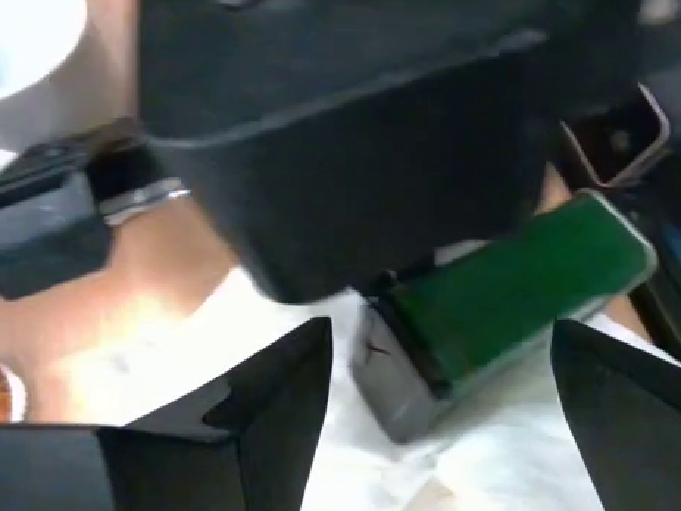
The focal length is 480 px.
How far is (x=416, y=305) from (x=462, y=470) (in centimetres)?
5.5

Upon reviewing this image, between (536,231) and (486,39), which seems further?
(536,231)

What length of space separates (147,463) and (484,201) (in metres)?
0.05

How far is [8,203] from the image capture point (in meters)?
0.11

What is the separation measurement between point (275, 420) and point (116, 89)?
0.14m

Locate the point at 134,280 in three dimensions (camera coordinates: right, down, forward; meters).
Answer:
(-0.081, 0.010, 0.196)

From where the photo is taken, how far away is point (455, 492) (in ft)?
0.44

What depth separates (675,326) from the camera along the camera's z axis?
0.18 meters

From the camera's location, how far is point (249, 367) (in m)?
0.08

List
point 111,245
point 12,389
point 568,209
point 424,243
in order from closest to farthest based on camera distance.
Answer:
point 424,243, point 111,245, point 568,209, point 12,389

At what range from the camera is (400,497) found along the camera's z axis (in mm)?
131

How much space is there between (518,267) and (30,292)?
119 mm

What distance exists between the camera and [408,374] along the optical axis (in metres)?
0.12

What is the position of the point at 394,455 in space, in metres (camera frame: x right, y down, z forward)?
(0.016, 0.057, 0.135)

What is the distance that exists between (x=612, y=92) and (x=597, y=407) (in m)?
0.05

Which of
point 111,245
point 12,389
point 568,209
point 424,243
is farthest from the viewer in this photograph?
point 12,389

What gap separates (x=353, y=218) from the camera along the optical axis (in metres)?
0.06

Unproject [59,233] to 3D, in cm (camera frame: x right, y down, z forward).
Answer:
(-5.9, -0.5, 10.6)

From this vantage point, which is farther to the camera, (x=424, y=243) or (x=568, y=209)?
(x=568, y=209)

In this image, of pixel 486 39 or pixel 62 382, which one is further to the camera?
pixel 62 382

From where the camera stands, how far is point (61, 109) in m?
0.15

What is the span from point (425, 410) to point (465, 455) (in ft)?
0.11

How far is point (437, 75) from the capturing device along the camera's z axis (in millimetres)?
46
